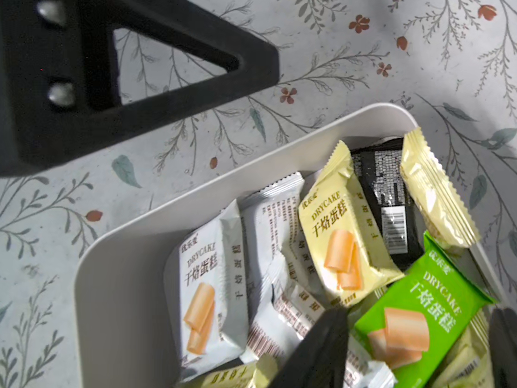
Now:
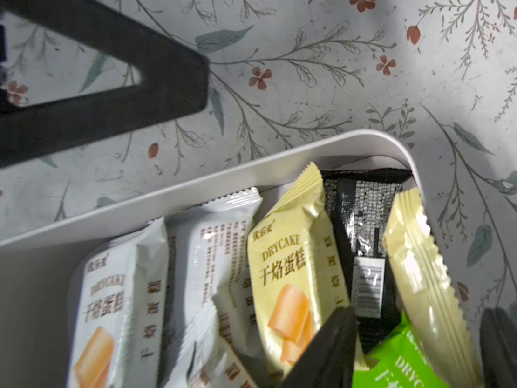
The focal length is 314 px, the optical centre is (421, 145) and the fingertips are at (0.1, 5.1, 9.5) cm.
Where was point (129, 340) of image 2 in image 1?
[226, 283]
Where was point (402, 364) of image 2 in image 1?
[429, 277]
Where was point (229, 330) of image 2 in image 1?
[296, 274]
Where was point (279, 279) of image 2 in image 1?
[327, 229]
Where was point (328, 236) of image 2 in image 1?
[359, 192]
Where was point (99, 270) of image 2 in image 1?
[192, 247]
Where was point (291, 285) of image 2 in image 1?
[337, 229]
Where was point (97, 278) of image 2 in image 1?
[191, 253]
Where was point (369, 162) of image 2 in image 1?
[382, 140]
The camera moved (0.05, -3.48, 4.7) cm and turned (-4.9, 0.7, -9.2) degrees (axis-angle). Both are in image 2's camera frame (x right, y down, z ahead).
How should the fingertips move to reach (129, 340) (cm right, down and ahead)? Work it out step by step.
Same point in image 1: (226, 283)
Lens distortion: small
Without the rotation = (226, 283) rotated by (4.9, -0.7, 9.2) degrees = (209, 221)
Shift in y = 221 - 340 = -119 px
Pixels from centre = 221 - 145 = 76 px
Depth = (focal length * move down - pixels from centre * move ahead) / shift = (314 * (-3.48) - 76 * 4.7) / (-119) = (-1092.72 - 357.2) / (-119) = -1449.92 / (-119) = 12.2 cm
Right of the camera ≈ -11.4 cm
Down from the camera ≈ 7.1 cm
Offset = (right, down, depth) - fingertips = (-11.4, 7.1, 12.2) - (0.1, 5.1, 9.5) = (-11.5, 2.0, 2.7) cm
If I closed now, would that point be between the fingertips? no
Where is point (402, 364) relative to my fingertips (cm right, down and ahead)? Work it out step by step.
Same point in image 1: (429, 277)
Lens distortion: small
Without the rotation = (429, 277) rotated by (4.9, -0.7, 9.2) degrees = (407, 246)
Shift in y = 246 - 364 = -118 px
Pixels from centre = 246 - 145 = 101 px
Depth = (focal length * move down - pixels from centre * move ahead) / shift = (314 * (-3.48) - 101 * 4.7) / (-118) = (-1092.72 - 474.7) / (-118) = -1567.42 / (-118) = 13.3 cm
Right of the camera ≈ -0.8 cm
Down from the camera ≈ 8.7 cm
Offset = (right, down, depth) - fingertips = (-0.8, 8.7, 13.3) - (0.1, 5.1, 9.5) = (-0.9, 3.6, 3.8) cm
If I closed now, would that point be between the fingertips? no
